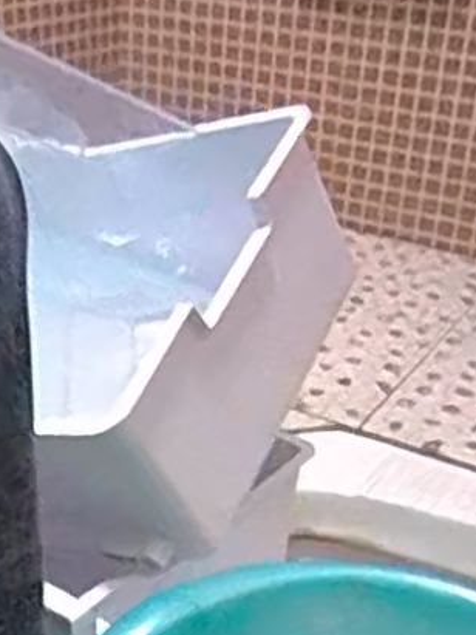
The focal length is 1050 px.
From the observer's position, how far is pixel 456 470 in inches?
41.65

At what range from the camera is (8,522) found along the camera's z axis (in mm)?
444

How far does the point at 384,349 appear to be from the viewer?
130.0 centimetres

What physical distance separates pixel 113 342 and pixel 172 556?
23.9 cm

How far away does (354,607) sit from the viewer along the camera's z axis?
54.8cm

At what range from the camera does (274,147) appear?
0.728 meters

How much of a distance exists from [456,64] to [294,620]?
0.954ft

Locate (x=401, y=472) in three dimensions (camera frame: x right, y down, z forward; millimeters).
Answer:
(165, 157, 1070)

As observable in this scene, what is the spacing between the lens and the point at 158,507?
2.068ft

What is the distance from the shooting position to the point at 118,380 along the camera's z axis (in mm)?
848

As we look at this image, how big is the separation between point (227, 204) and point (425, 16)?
25.9 cm

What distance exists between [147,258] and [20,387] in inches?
13.51

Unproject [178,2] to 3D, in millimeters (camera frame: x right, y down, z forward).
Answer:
(-95, -493, 1687)

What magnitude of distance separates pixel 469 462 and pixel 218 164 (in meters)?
0.483

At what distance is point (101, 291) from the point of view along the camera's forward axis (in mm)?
827

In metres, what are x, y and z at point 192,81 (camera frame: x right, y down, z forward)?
(-0.031, -0.158, 0.716)

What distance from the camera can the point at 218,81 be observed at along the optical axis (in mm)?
690
